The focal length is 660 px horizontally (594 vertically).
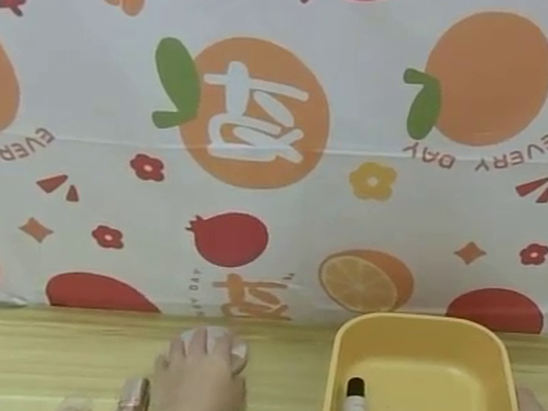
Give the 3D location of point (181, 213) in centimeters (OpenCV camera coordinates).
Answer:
(-8.2, 0.8, 64.5)

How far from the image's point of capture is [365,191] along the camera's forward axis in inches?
23.95

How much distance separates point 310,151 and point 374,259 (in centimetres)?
15.0

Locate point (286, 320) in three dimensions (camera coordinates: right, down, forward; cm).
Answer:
(1.5, 13.9, 73.7)

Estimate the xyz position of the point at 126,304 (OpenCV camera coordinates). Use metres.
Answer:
(-0.149, 0.115, 0.745)

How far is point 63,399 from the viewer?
624 mm

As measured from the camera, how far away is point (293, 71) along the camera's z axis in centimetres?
54.8

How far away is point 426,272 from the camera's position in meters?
0.665

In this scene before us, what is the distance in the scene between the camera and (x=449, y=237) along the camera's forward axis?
0.634m

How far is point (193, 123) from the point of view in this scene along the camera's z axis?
1.914ft

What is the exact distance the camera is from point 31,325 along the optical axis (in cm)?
72.4

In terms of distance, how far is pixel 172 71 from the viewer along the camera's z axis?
55.5cm

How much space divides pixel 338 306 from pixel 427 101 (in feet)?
0.913

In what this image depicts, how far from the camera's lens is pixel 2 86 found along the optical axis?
58.8cm
